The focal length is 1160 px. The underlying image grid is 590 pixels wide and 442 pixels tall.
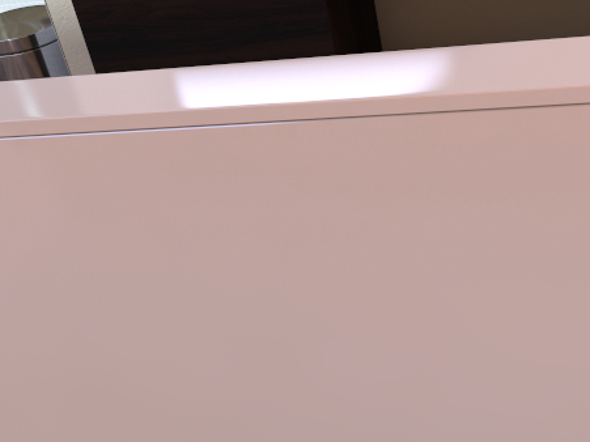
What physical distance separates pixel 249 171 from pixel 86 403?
33 cm

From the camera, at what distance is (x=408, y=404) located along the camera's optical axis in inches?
40.4

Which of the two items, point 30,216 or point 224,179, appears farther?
point 30,216

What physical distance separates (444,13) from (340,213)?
1.30 m

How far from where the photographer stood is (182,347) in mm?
1054

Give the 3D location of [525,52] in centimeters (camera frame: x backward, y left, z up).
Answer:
(-90, -18, 13)

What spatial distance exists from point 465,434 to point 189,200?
32 cm

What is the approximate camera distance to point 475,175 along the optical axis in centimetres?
89

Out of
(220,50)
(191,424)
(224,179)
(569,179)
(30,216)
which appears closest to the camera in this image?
(569,179)

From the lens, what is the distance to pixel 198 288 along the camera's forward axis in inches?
39.9

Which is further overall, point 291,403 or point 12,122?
point 291,403

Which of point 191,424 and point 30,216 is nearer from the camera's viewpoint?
point 30,216

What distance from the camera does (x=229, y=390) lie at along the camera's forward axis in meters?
1.06

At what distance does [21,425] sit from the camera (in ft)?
3.74

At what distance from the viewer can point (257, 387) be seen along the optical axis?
1.06m

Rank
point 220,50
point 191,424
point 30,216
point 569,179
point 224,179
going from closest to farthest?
point 569,179 < point 224,179 < point 30,216 < point 191,424 < point 220,50

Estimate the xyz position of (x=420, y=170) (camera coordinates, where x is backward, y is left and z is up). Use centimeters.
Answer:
(-90, -10, 4)

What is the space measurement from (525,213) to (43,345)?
1.56ft

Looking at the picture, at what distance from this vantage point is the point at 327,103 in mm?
881

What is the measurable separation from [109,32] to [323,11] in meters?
0.36

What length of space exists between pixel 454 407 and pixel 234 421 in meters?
0.21

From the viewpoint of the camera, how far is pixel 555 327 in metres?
0.95

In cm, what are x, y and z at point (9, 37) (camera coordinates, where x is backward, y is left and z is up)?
(-241, 59, 38)
